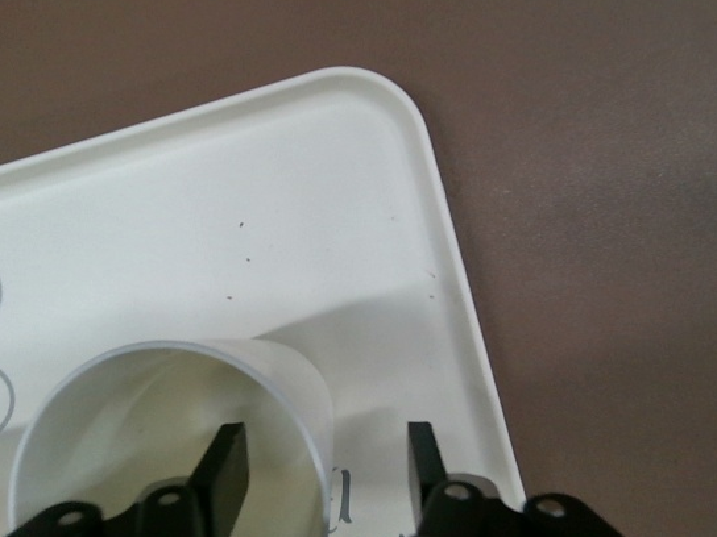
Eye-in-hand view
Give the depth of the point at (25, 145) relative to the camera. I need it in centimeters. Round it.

21 centimeters

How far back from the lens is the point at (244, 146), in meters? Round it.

0.20 meters

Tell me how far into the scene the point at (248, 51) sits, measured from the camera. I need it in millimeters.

206 millimeters

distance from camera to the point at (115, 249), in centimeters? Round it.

21 centimeters

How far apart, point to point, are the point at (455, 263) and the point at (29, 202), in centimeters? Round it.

18 centimeters

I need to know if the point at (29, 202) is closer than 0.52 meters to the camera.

yes

